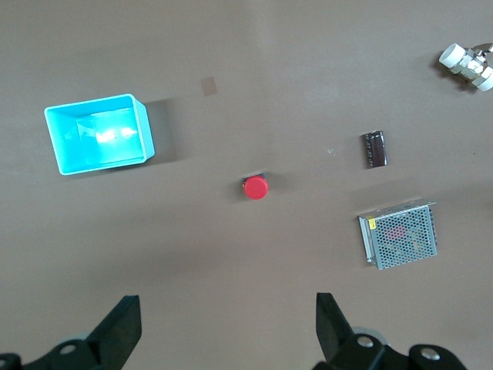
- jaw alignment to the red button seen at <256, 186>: 2.1 centimetres right / 3.6 centimetres up
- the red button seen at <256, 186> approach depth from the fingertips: 32.2 centimetres
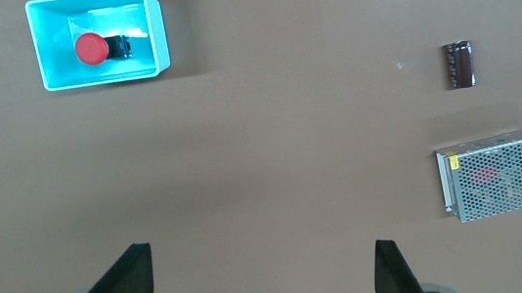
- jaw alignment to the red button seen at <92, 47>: 22.3 centimetres left / 10.9 centimetres up
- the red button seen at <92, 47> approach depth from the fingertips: 29.1 centimetres
